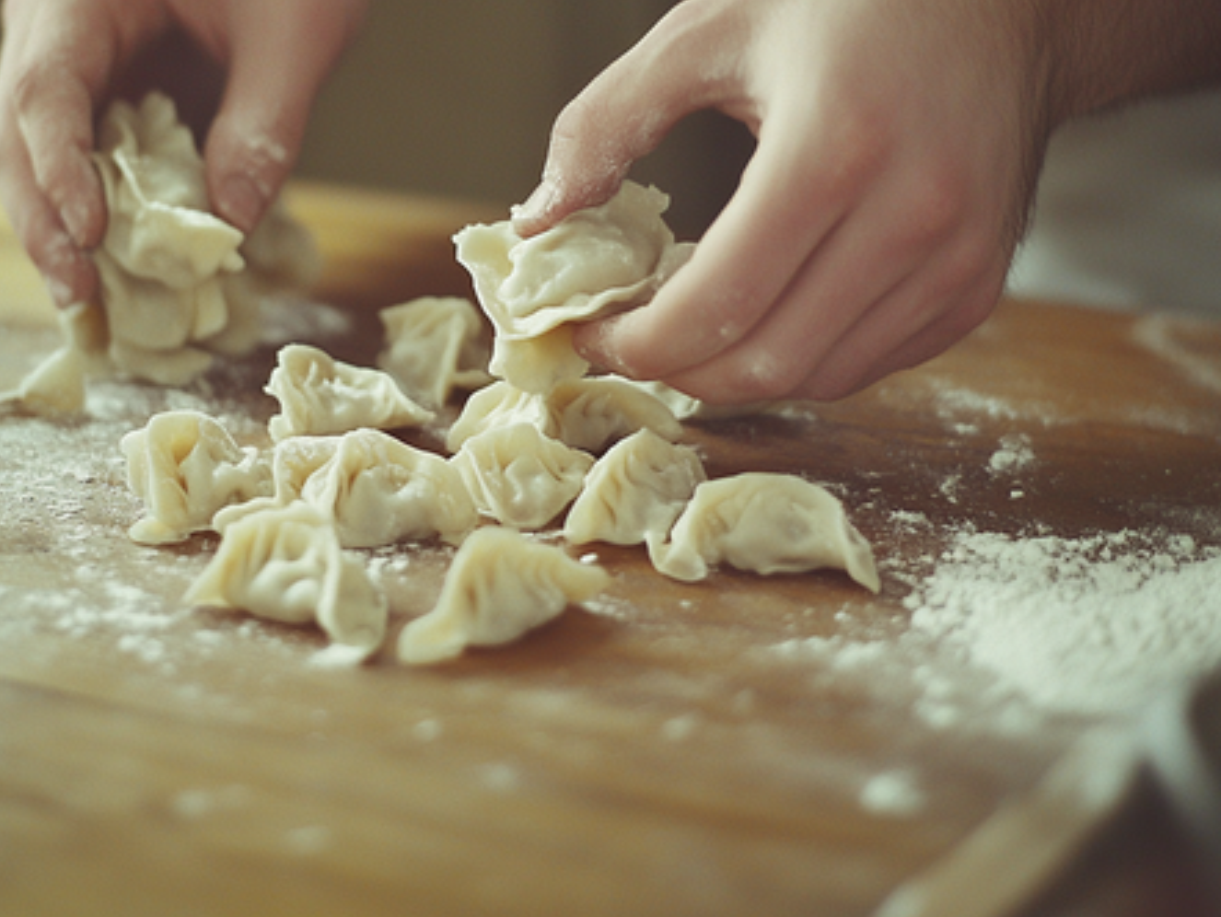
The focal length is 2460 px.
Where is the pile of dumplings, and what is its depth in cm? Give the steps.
Position in the image: (476, 457)
Endpoints: (145, 506), (824, 490)
Apparent size = √((824 - 145)² + (506 - 490)²) = 679 px
Actual size ≈ 18.5 cm
Depth = focal length · actual size / apparent size = 2460 · 18.5 / 679 = 67.0 cm
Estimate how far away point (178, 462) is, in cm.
67.7
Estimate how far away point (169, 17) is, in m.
0.809
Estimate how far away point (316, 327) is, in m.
0.825
